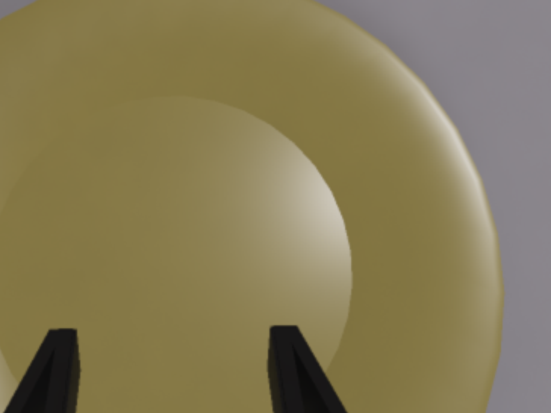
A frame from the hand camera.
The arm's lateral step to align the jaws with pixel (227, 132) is 21 mm right.
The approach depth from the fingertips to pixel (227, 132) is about 144 mm.
